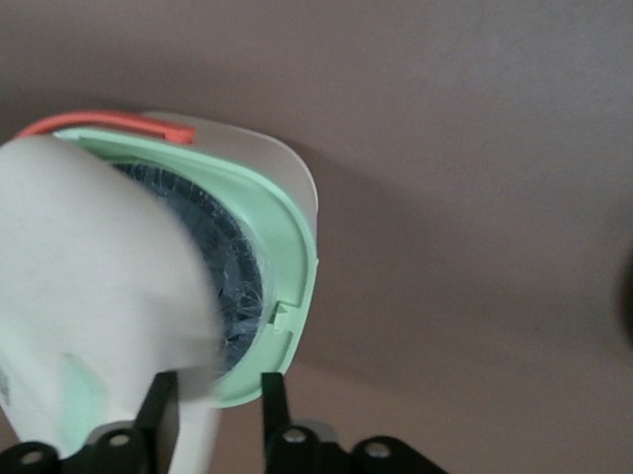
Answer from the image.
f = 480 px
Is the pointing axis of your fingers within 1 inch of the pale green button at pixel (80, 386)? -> no
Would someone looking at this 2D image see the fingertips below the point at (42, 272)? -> yes
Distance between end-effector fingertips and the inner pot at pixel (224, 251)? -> 3.8 inches
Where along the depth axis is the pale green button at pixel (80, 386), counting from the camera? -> 7.1 inches
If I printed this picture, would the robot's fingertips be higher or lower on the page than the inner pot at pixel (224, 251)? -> lower
